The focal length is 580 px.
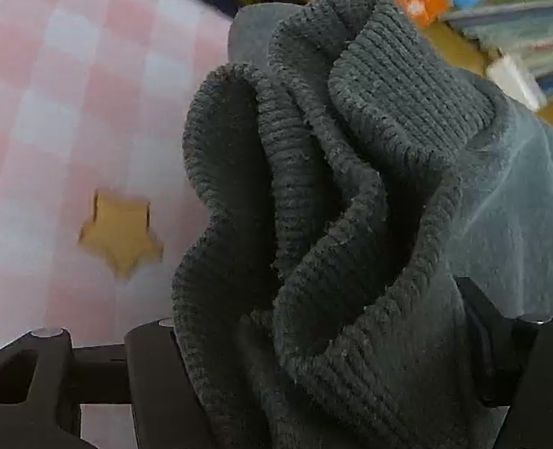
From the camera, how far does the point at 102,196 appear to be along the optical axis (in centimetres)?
22.7

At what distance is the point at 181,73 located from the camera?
11.21 inches

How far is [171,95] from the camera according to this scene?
27.5cm

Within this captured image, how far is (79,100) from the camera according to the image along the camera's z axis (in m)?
0.237

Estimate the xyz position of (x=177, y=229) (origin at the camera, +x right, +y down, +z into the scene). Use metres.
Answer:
(-0.042, 0.003, 0.244)

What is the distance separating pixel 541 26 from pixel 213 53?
30.4 cm

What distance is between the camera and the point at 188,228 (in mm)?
248

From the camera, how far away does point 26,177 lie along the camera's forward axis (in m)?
0.207

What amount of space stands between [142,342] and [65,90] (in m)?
0.169

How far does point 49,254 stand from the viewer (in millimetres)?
202

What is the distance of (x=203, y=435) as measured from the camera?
72mm

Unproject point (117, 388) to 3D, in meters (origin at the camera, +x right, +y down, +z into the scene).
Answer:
(-0.028, 0.029, 0.097)

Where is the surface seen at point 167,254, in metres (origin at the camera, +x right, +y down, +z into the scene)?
(-0.045, 0.013, 0.236)

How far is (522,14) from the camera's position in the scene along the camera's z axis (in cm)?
43.0

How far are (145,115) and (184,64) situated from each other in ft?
0.149
